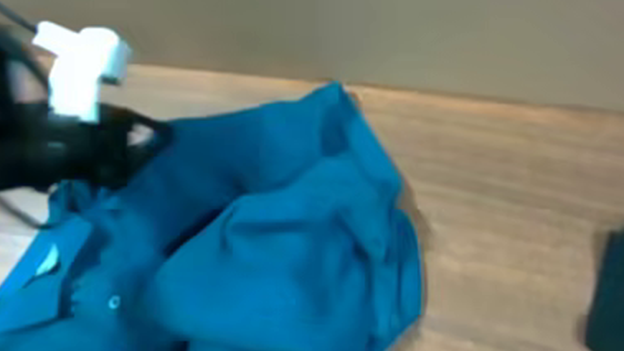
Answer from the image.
measured depth of point <223, 84> ... 24.4in.
closest to lens, point <332, 340> or point <169, 94> ... Point <332, 340>.
distance from camera to point <20, 165> ... 15.3in.
sensor-to-point <362, 68> distance ... 21.4in.
depth at point <555, 142> ... 19.3in.
Euclidean point <362, 68>–point <555, 142> ... 7.7in.
